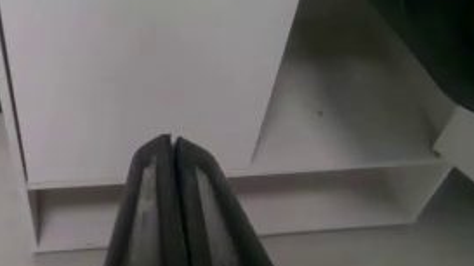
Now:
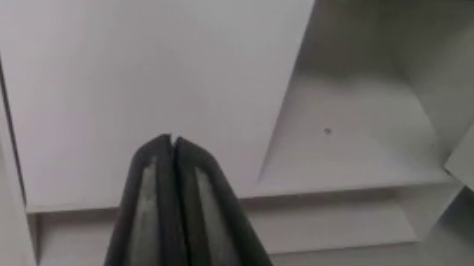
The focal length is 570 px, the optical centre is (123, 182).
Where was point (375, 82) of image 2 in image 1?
[366, 67]
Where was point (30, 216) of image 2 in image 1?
[31, 193]
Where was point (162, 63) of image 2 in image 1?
[159, 41]
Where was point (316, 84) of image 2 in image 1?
[307, 66]
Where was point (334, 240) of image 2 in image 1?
[326, 221]
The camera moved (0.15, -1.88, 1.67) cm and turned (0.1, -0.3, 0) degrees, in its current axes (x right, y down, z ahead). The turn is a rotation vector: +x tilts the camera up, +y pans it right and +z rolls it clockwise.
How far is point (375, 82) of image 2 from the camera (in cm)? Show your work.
In image 1: (366, 67)
Lens distortion: small
Corrected for the turn = (366, 67) rotated by (-0.1, 0.3, 0) degrees = (369, 68)
Shift in y = 68 − 82 = -14 px
Pixels from centre = 68 − 182 = -114 px
Depth = (focal length × move down − pixels from centre × move ahead) ÷ shift = (570 × (-1.88) − (-114) × 1.67) ÷ (-14) = (-1071.6 − (-190.38)) ÷ (-14) = -881.22 ÷ (-14) = 62.9 cm
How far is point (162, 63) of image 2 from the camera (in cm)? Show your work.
In image 1: (159, 41)
Lens distortion: small
Corrected for the turn = (159, 41) rotated by (-0.1, 0.3, 0) degrees = (162, 42)
Shift in y = 42 − 63 = -21 px
Pixels from centre = 42 − 182 = -140 px
Depth = (focal length × move down − pixels from centre × move ahead) ÷ shift = (570 × (-1.88) − (-140) × 1.67) ÷ (-21) = (-1071.6 − (-233.8)) ÷ (-21) = -837.8 ÷ (-21) = 39.9 cm
